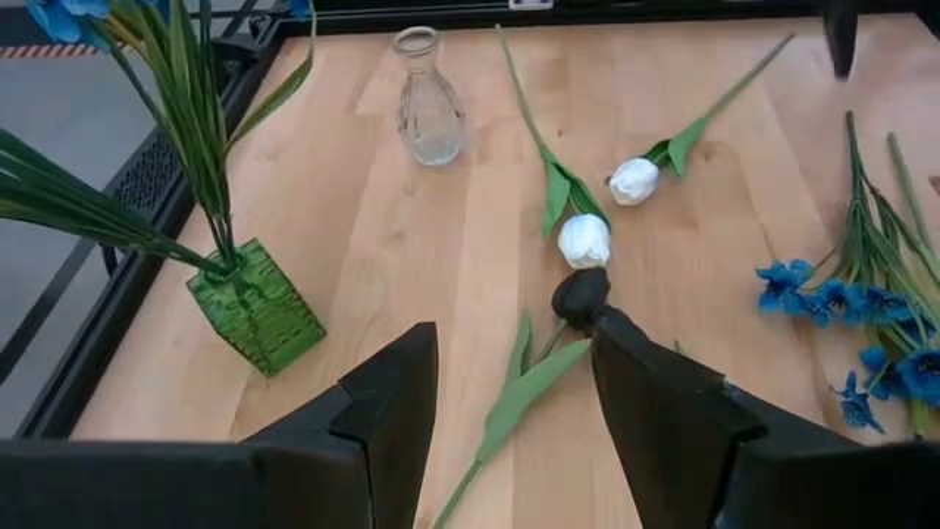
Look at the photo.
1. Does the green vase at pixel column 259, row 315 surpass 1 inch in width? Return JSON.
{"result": true}
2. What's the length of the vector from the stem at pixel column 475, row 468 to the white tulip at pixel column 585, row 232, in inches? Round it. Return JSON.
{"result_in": 7}
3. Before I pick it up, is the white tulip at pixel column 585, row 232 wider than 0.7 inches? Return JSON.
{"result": true}
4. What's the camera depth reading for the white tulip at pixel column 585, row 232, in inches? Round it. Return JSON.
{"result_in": 14}
